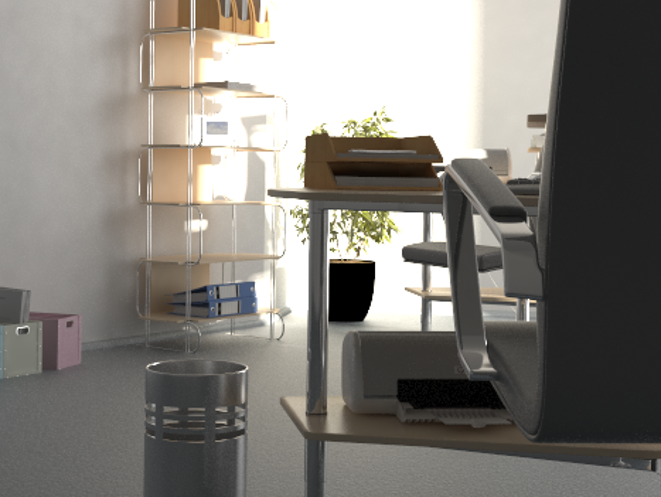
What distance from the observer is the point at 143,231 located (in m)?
5.63

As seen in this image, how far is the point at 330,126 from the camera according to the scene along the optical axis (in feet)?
23.2

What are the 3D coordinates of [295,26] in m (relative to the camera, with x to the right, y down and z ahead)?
(-0.20, -1.25, 7.01)

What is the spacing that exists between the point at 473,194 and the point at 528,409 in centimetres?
28

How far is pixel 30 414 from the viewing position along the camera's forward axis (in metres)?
3.93

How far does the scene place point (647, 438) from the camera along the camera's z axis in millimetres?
1467

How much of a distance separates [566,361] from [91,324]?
4189mm

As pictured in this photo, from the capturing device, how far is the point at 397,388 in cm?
251

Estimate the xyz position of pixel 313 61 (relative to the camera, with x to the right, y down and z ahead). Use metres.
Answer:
(-0.10, -1.06, 7.06)

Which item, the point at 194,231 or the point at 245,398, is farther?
the point at 194,231

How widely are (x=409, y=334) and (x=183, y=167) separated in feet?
10.8

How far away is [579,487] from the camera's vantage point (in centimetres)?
315

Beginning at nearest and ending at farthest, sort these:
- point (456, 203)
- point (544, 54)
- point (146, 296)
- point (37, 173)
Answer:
point (456, 203)
point (37, 173)
point (146, 296)
point (544, 54)

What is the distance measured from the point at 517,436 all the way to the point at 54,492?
1.21 m

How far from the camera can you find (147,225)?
5464 millimetres

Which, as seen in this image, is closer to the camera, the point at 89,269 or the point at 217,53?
the point at 89,269

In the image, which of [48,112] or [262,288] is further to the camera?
[262,288]

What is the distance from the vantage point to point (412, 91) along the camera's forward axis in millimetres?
6981

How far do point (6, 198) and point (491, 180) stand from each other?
3.69 meters

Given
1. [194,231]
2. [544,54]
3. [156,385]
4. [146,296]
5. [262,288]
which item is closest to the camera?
[156,385]

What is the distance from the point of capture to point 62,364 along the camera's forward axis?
4851 millimetres

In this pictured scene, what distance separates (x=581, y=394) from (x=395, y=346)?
1.13m

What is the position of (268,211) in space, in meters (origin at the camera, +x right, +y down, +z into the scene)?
(-0.32, -0.19, 6.42)
